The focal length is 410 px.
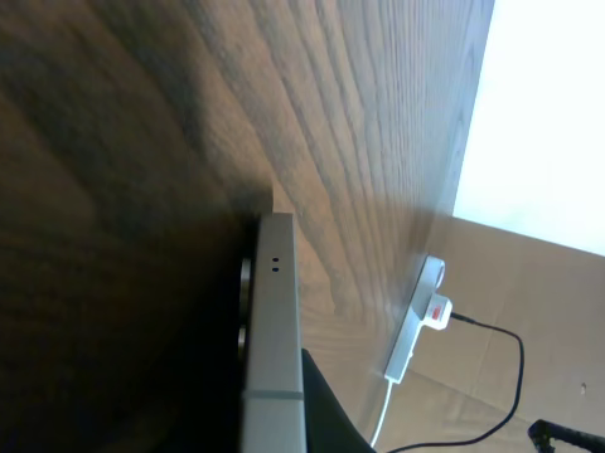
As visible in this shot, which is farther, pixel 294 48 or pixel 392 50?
pixel 392 50

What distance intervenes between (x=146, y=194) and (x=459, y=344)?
1.088 m

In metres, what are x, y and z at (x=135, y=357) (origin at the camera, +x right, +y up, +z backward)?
(-0.029, -0.023, -0.069)

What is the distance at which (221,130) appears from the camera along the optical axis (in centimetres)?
7.1

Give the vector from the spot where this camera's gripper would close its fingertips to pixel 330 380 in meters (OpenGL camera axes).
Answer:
(0.025, -0.057, -0.148)

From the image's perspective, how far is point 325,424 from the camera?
0.063 metres

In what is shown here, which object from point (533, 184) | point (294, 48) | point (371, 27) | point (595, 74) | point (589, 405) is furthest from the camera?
point (589, 405)

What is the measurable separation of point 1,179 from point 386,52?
0.133m

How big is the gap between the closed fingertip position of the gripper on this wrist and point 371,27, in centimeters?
10.2

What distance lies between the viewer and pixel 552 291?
0.997 metres

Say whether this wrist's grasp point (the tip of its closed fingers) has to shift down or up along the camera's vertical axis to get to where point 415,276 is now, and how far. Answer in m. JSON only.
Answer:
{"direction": "down", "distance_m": 0.034}

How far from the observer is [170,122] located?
59mm

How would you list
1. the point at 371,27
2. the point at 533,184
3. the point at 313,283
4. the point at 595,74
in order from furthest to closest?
the point at 533,184
the point at 595,74
the point at 313,283
the point at 371,27

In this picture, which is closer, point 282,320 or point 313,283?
point 282,320

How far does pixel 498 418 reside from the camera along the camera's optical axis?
0.966m

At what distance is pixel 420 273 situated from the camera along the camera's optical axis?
2.109 ft

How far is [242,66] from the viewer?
0.233 ft

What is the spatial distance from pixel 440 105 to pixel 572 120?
374 millimetres

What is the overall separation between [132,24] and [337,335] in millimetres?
195

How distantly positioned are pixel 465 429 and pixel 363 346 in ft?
2.673

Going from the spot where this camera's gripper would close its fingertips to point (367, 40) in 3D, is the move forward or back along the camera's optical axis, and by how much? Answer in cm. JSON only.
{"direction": "forward", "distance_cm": 3.0}

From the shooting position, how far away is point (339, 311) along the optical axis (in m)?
0.209

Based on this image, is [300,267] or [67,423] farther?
[300,267]

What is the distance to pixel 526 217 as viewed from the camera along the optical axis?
0.946m

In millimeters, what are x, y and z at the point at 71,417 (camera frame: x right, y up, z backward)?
(-35, -29, -59)

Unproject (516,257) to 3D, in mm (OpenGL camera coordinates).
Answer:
(517, -75, -1041)
